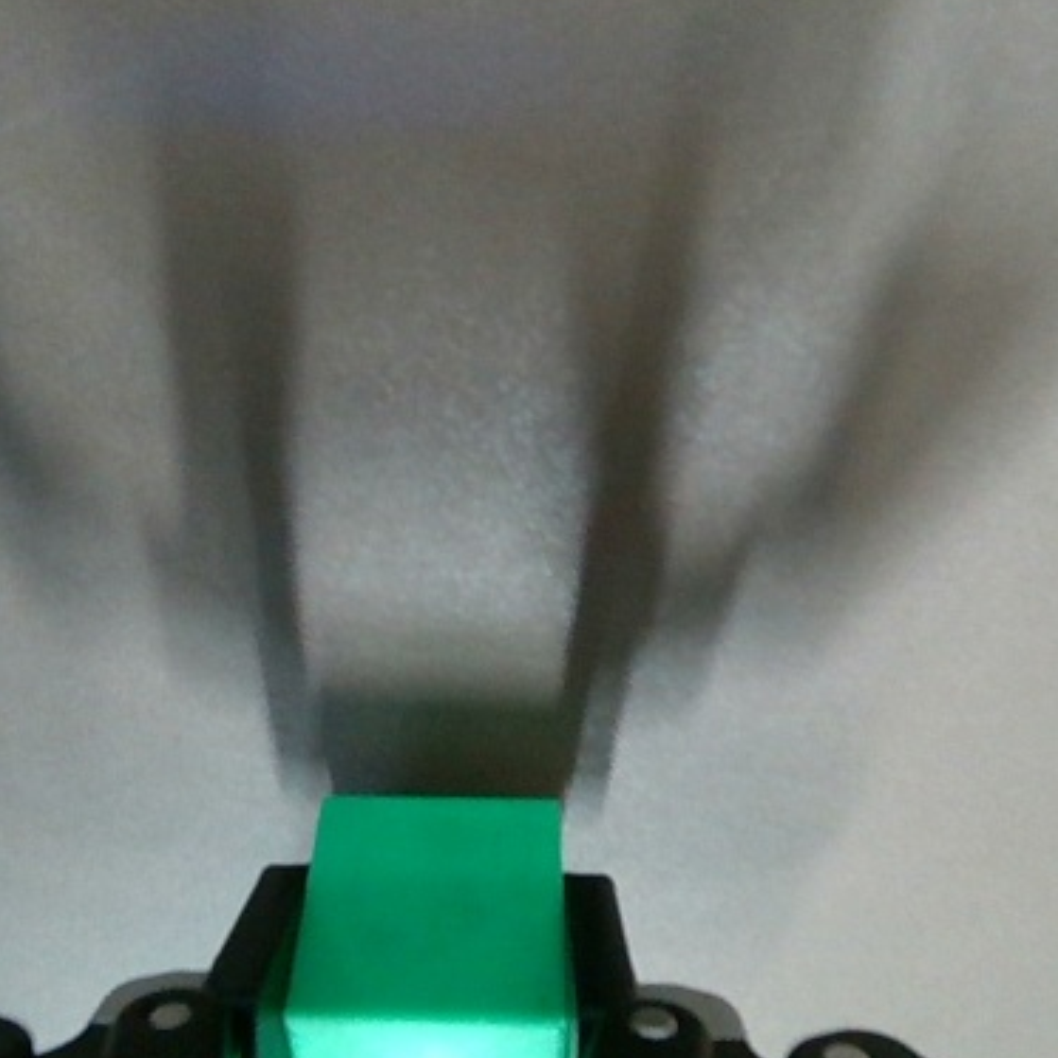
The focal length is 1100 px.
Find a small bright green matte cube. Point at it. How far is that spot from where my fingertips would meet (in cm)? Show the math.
Where the fingertips would meet: pixel (435, 980), depth ~ 16.4 cm
Small bright green matte cube: pixel (429, 994), depth ~ 12.2 cm
Forward = object depth - fingertip depth = 12.2 - 16.4 = -4.2 cm
Right of the fingertips ~ 0.2 cm
Down from the fingertips ~ -1.4 cm
Total distance = sqrt(forward**2 + right**2 + down**2) = sqrt((-4.2)**2 + 0.2**2 + (-1.4)**2) = 4.4 cm
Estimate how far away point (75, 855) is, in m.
0.182
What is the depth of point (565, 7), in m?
0.096
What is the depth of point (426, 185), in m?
0.107
